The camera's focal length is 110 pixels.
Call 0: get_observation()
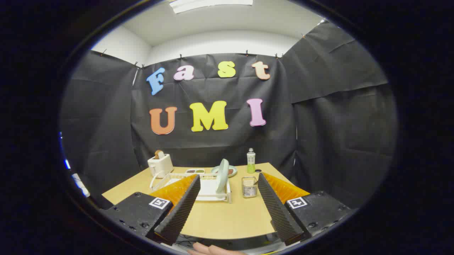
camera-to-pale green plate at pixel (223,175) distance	45.4 centimeters
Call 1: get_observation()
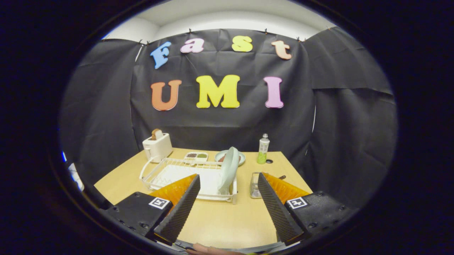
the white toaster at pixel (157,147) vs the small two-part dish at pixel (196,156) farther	the small two-part dish
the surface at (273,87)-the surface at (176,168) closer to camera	the surface at (176,168)
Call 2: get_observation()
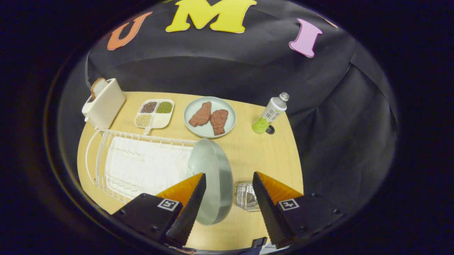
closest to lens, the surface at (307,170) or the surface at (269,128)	the surface at (269,128)
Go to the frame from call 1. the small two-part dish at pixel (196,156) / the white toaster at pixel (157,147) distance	27.0 centimeters
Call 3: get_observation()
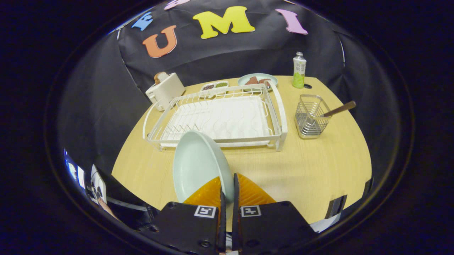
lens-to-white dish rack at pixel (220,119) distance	39.1 centimeters
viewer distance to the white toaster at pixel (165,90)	43.7 centimeters
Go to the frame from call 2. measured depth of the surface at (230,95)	61.0 centimeters
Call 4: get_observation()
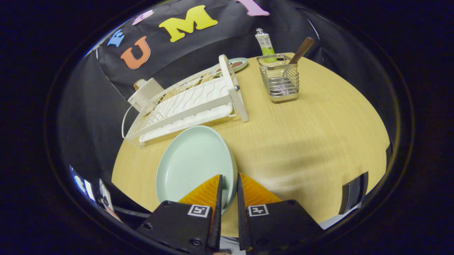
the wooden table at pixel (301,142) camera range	15.8 centimeters
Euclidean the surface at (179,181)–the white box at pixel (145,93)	52.4 centimeters
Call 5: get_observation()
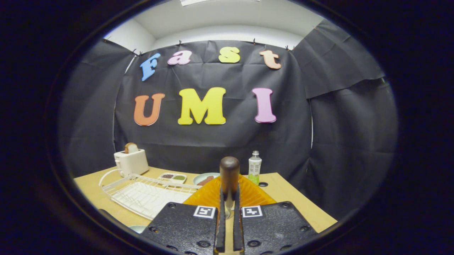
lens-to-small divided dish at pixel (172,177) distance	53.6 centimeters
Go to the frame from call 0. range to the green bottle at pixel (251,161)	75.9 centimeters
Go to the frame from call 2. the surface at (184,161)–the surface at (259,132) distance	30.4 centimeters
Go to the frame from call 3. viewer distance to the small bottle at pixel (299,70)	35.9 centimeters
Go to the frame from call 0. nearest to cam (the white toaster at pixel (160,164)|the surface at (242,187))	the surface at (242,187)
